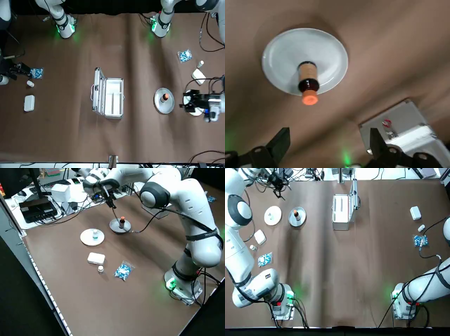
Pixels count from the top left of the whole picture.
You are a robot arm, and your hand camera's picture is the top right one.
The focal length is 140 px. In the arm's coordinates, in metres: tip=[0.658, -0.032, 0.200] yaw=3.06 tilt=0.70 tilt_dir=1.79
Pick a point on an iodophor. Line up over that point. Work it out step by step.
Iodophor: pixel (308, 84)
Going straight down, the gripper lands at: (312, 47)
Error right in the image ≈ -0.021 m
Error up in the image ≈ -0.041 m
Image right, in the arm's axes = (cos(yaw), sin(yaw)) = (cos(3.06), sin(3.06)) = (-0.997, 0.082)
Image up, in the arm's axes = (-sin(yaw), cos(yaw)) = (-0.082, -0.997)
Move = error right · image right + error up · image up = -0.021 · (-0.997, 0.082) + (-0.041) · (-0.082, -0.997) = (0.024, 0.039) m
Goal = tip + move = (0.658, -0.032) + (0.024, 0.039) = (0.682, 0.007) m
Length of the move = √(0.024² + 0.039²) = 0.046 m
Lined up already (within 0.02 m)? 0.046 ≥ 0.02, so no
